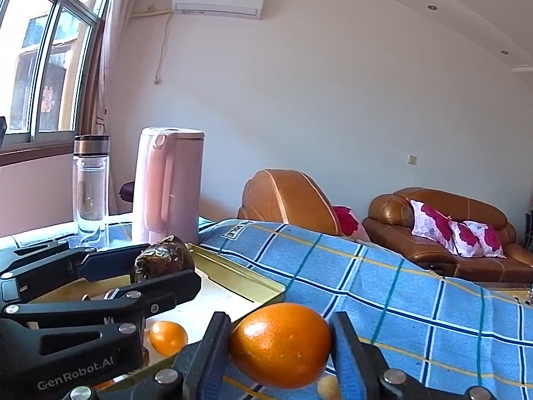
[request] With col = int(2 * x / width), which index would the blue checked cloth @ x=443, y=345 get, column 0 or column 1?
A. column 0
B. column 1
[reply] B
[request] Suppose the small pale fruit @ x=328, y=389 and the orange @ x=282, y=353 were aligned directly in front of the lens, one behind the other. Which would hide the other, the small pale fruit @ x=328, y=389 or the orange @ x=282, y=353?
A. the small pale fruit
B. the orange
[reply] B
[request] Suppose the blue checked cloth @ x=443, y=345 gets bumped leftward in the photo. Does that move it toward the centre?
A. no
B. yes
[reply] B
